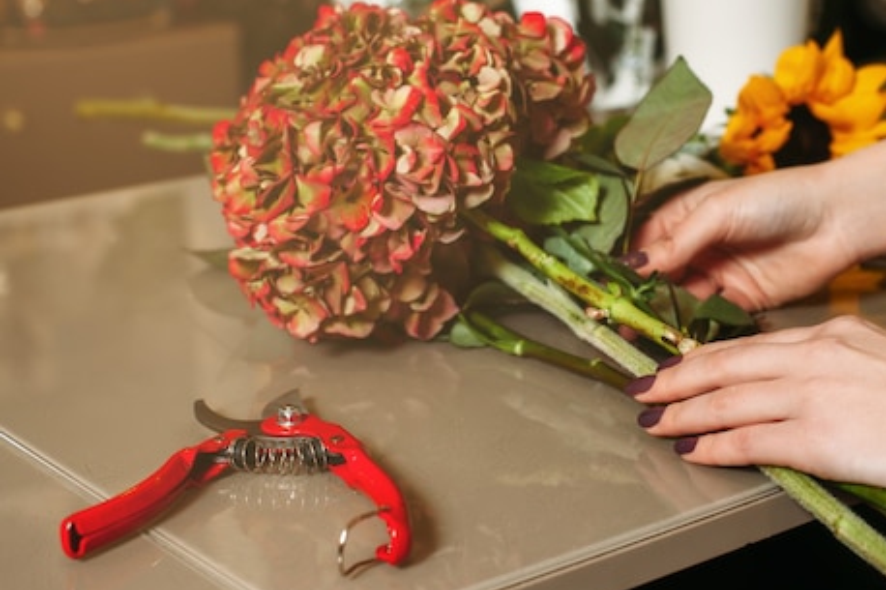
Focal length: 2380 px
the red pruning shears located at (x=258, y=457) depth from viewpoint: 1.16 metres
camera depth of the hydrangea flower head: 1.24 metres
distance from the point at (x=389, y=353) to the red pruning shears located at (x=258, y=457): 0.20 metres
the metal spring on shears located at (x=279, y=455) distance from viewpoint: 1.16 metres
